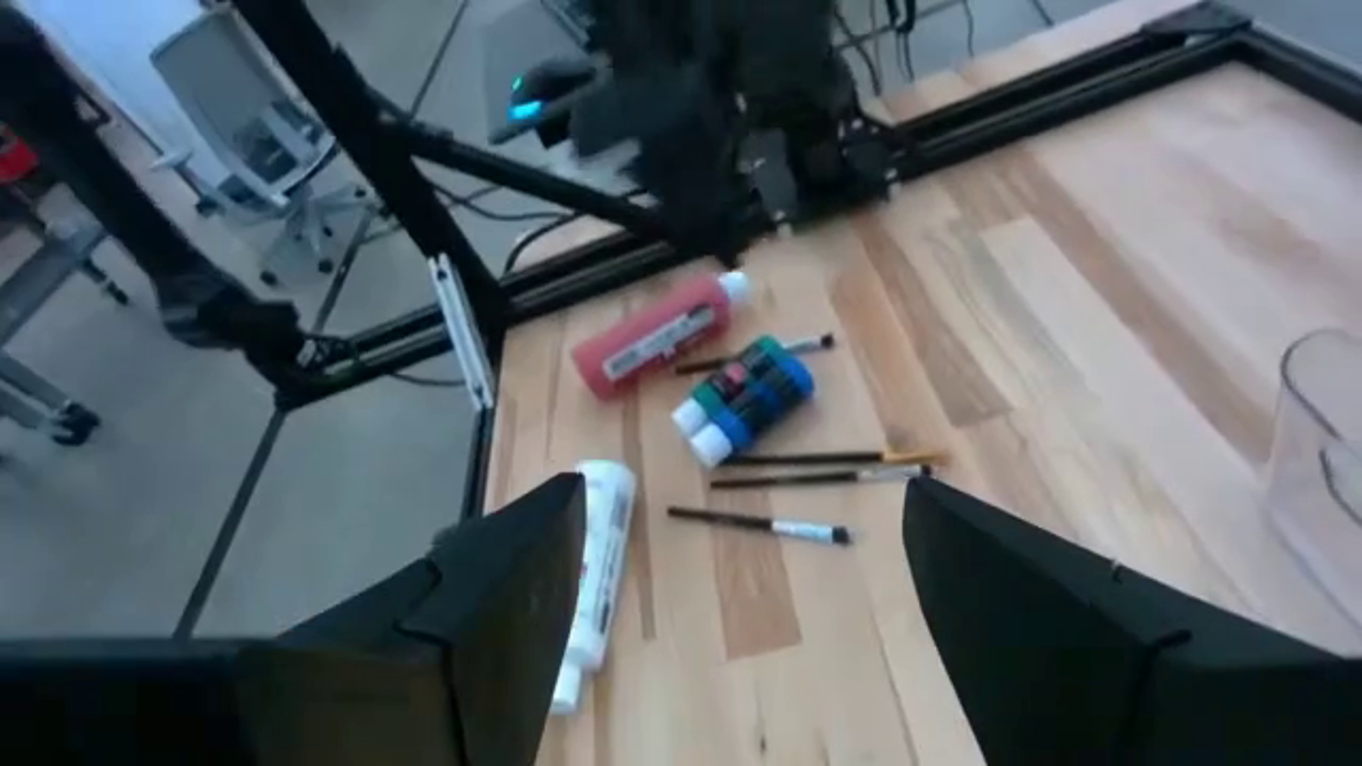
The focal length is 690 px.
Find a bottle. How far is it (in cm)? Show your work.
Position in the image: (688, 318)
Edge pixels: (584, 377), (747, 280)
Apparent size = √((747 − 584)² + (377 − 280)²) = 190 px
Physical size ≈ 16.2 cm
Depth = focal length × physical size / apparent size = 690 × 16.2 / 190 = 58.8 cm
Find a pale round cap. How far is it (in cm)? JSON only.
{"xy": [711, 445], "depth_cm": 49.3}
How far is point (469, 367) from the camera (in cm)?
65.8
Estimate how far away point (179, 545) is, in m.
2.142
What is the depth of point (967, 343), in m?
0.504
